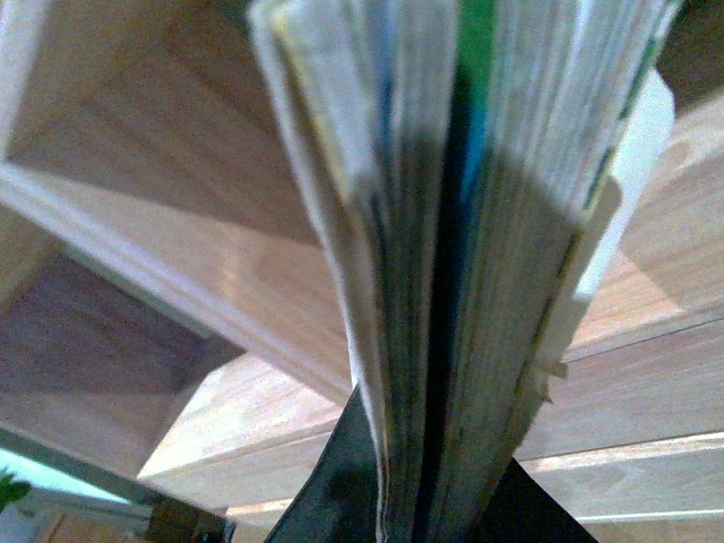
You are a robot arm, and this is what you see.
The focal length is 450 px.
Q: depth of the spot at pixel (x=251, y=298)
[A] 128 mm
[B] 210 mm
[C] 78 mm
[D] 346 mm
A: [D]
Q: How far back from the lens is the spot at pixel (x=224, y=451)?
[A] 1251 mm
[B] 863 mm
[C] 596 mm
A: [C]
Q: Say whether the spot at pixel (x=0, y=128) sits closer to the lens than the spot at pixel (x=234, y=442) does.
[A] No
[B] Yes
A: [B]
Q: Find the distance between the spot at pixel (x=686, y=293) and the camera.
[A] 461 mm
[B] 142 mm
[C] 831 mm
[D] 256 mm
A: [D]
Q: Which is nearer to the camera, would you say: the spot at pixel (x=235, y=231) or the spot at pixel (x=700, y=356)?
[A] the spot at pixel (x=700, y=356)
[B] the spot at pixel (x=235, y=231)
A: [A]
